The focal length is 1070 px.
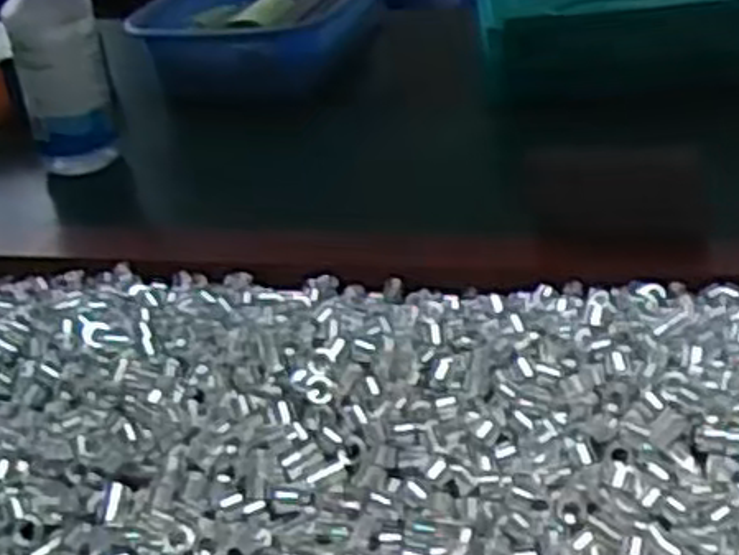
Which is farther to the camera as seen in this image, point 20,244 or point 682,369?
point 20,244

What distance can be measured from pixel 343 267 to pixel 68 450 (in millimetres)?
233

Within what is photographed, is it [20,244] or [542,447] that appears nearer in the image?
[542,447]

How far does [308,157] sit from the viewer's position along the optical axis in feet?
3.563

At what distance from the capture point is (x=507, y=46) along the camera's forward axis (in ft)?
2.805

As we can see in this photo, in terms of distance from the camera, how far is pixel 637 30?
0.849 metres

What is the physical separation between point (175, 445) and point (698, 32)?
22.96 inches

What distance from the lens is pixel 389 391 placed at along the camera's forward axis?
46.7cm

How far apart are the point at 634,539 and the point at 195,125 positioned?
26.84 inches

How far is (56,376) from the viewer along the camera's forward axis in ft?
1.618

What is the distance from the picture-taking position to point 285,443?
0.451 m

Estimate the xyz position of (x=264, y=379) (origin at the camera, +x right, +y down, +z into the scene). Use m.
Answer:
(-0.047, 0.045, 0.477)

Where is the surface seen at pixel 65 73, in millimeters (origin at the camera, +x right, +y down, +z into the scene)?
(-239, -160, 833)

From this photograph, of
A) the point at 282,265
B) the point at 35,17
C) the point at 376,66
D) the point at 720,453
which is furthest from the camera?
the point at 376,66

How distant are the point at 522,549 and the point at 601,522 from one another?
0.034 m

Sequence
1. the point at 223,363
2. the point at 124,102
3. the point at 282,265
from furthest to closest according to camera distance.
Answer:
the point at 124,102 → the point at 282,265 → the point at 223,363

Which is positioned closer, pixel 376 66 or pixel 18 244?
pixel 18 244

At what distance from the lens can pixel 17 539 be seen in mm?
450

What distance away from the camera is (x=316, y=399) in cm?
46.3

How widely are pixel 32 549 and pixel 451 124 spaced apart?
2.865ft

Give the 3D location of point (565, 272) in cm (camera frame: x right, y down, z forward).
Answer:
(11.6, -0.3, 63.4)

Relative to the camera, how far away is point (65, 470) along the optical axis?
461 millimetres

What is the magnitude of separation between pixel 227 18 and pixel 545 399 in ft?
2.248
